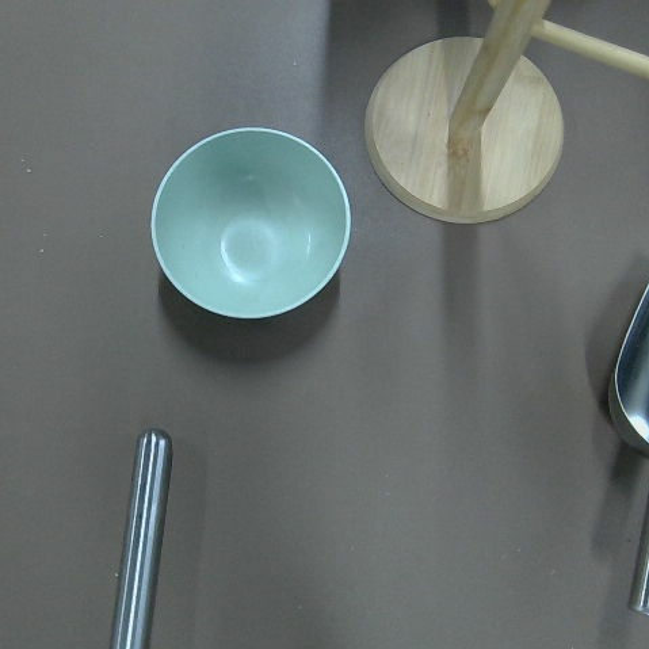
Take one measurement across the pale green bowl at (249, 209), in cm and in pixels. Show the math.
Physical size ≈ 13.4 cm
Edge pixels: (152, 222), (350, 222)
Size in pixels = 350 - 152 = 198 px
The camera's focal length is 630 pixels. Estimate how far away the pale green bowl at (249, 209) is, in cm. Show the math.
Distance from the camera = focal length × physical size / size in pixels = 630 × 13.4 / 198 = 42.6 cm
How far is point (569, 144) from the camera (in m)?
0.482
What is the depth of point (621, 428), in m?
0.409
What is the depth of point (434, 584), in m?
0.426
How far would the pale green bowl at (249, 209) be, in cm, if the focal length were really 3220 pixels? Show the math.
Distance from the camera = focal length × physical size / size in pixels = 3220 × 13.4 / 198 = 217.9 cm
